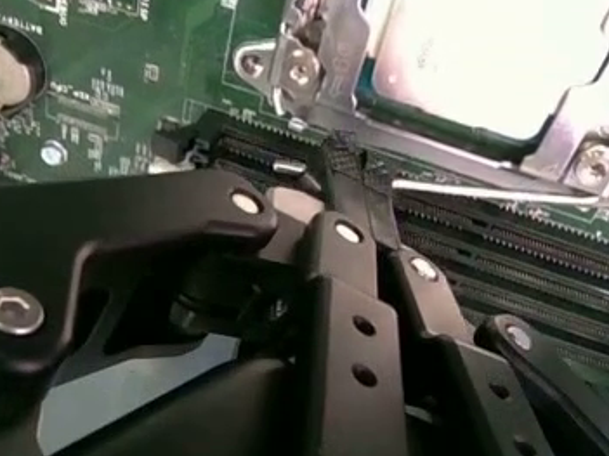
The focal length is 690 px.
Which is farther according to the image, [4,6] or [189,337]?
[4,6]

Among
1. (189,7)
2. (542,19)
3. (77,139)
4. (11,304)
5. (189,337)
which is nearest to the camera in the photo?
(11,304)

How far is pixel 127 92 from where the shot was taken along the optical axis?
179 millimetres

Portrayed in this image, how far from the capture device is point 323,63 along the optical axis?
154 millimetres

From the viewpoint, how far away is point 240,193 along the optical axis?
0.115 metres

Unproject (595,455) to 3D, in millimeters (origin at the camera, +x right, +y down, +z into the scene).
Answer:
(41, 32, 97)

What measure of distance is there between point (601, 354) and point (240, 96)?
118 millimetres

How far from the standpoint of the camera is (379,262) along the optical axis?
12.9 centimetres

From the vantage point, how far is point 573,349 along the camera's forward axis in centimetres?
18.9

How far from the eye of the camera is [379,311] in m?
0.099

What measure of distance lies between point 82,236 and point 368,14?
0.085m

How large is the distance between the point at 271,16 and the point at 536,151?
0.067 metres

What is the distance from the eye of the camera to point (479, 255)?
0.180 metres

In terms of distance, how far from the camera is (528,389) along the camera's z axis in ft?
0.356

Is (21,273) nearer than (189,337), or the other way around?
(21,273)

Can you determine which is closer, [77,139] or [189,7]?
[189,7]

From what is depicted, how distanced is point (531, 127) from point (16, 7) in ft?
0.423

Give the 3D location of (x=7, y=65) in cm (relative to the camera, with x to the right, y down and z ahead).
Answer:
(-7.7, -4.2, 17.6)

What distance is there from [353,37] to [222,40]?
1.34 inches

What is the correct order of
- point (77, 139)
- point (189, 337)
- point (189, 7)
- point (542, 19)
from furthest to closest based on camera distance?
point (77, 139), point (189, 7), point (542, 19), point (189, 337)

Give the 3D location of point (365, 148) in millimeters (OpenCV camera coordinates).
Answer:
(15, -19, 166)

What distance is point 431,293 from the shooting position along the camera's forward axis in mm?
120

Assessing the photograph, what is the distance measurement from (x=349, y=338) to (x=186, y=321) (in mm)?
33
